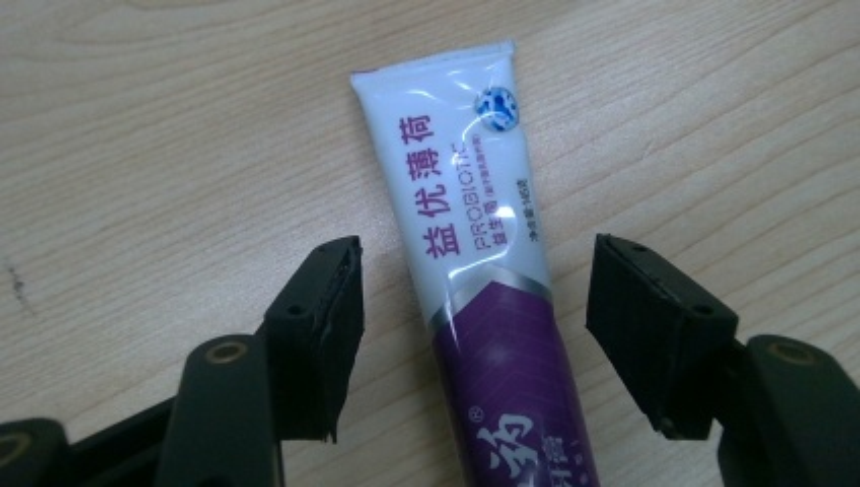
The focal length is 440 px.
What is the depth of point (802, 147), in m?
0.12
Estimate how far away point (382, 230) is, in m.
0.13
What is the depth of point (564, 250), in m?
0.12
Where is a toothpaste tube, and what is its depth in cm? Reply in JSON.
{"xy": [441, 106], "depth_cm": 11.5}
